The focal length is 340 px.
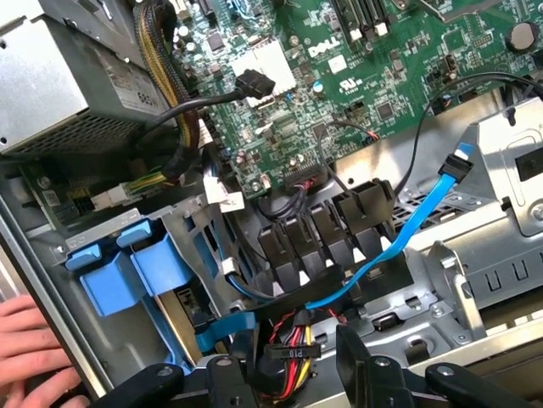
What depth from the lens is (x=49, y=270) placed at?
0.18 meters

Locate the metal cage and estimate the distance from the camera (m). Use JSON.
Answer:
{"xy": [508, 213], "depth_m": 0.225}

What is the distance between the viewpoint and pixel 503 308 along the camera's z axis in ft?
0.76

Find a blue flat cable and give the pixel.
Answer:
(406, 229)

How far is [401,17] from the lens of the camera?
10.96 inches

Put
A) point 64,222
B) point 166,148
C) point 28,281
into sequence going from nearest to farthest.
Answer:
point 28,281, point 64,222, point 166,148

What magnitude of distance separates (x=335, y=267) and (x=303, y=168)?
0.14 metres

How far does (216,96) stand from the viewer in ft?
0.71

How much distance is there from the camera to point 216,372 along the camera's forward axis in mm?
92

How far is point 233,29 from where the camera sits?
284mm

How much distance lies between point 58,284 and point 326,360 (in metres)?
0.17

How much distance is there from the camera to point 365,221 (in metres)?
0.23

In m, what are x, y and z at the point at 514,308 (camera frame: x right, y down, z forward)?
(0.171, 0.070, 0.231)

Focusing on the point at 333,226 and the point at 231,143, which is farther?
the point at 231,143

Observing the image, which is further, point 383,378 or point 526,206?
point 526,206

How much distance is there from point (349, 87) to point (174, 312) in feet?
0.75

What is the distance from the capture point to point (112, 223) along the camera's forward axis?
0.570ft

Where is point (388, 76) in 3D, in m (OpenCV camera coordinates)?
(0.102, -0.113, 0.287)
